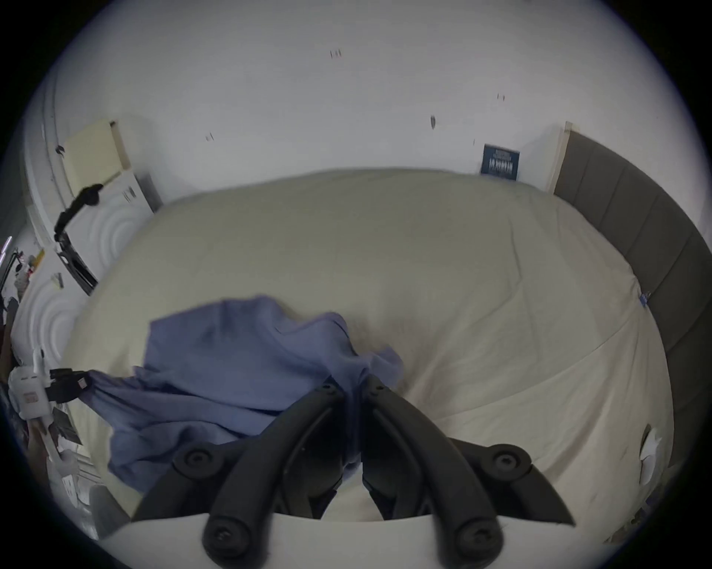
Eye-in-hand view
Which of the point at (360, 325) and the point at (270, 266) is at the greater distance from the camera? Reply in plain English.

The more distant is the point at (270, 266).

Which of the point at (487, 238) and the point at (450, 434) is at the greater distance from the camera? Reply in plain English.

The more distant is the point at (487, 238).

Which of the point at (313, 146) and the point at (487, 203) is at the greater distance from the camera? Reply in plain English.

The more distant is the point at (313, 146).

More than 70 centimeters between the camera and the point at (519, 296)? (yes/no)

No

